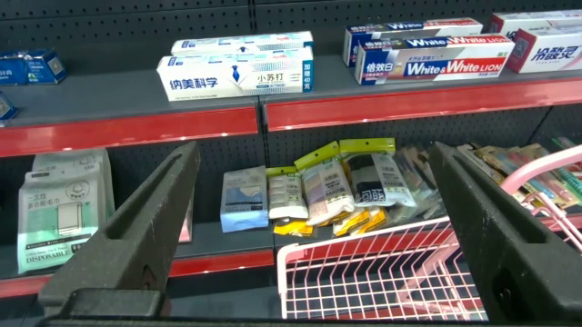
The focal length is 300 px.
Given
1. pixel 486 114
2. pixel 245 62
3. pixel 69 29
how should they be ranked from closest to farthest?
1. pixel 245 62
2. pixel 69 29
3. pixel 486 114

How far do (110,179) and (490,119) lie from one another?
1.114 metres

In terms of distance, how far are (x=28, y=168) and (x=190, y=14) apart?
0.676 meters

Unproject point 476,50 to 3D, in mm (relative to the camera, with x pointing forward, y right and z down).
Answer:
(450, 282, -169)

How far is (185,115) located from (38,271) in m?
0.605

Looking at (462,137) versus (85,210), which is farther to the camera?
(462,137)

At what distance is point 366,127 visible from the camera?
0.869m

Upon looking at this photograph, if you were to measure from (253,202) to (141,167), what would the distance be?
361mm

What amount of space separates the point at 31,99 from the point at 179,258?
436mm

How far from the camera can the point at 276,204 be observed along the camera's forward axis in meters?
0.772

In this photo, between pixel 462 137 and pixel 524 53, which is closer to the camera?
pixel 524 53

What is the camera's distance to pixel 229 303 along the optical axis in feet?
3.303

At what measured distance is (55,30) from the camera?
0.612m

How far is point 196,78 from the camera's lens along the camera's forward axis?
41.9 centimetres

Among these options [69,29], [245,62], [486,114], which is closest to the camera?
[245,62]

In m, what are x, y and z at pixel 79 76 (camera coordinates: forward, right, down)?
(0.517, -0.362, -0.148)

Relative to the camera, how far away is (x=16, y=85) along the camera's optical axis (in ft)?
1.627

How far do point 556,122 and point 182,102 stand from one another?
112.6cm

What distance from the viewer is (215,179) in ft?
2.895

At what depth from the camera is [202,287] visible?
1.037 meters

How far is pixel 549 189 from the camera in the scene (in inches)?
36.03

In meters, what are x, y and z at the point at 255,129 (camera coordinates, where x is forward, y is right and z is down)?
(0.442, -0.049, -0.048)

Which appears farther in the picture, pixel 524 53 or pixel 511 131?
pixel 511 131
